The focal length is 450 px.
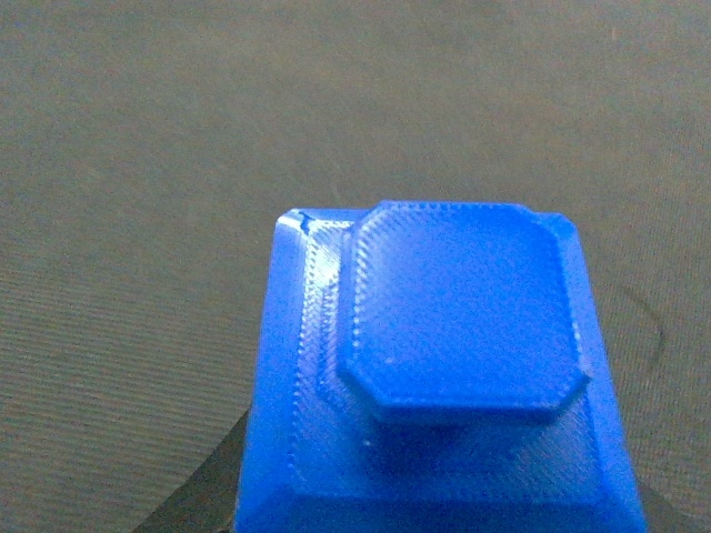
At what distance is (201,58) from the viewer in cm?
32.6

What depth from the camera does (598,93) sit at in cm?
31.8

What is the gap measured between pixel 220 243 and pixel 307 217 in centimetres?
15.9

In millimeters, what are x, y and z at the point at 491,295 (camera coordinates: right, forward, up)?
(17, 60, -2)

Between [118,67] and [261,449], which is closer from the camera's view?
[261,449]

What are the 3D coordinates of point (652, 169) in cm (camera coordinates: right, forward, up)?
(17.2, 26.9, 6.5)

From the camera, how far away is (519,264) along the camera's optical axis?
61 millimetres

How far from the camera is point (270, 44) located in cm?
34.1

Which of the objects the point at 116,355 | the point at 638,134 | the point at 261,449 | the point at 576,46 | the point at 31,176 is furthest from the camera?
the point at 576,46

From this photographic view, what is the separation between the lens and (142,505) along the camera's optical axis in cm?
15.3

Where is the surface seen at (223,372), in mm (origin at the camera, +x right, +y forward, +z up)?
(-57, 180, -38)

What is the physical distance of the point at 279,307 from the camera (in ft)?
0.213

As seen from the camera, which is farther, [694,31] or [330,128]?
[694,31]

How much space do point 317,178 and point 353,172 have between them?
2.1 cm

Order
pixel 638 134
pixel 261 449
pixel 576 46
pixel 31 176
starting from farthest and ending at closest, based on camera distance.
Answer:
1. pixel 576 46
2. pixel 638 134
3. pixel 31 176
4. pixel 261 449

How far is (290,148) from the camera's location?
0.877ft

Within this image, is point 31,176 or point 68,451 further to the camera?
point 31,176

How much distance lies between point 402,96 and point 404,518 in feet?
0.963

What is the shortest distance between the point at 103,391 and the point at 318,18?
330 mm

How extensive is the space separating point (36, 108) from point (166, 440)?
9.61 inches

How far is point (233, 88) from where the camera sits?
0.304 meters

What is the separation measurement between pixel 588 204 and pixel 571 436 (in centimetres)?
21.8

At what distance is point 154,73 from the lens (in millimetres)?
312
